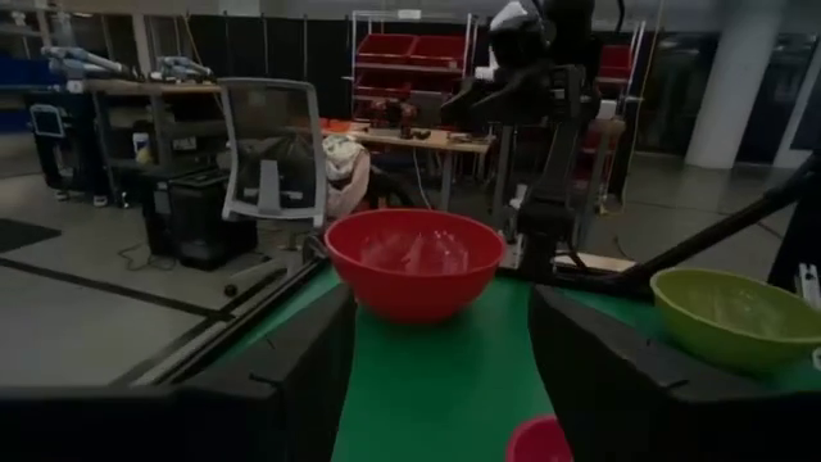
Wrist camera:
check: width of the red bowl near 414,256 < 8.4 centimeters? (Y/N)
N.
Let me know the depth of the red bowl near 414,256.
68.5 centimeters.
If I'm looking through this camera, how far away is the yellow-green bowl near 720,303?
60.0 centimeters.
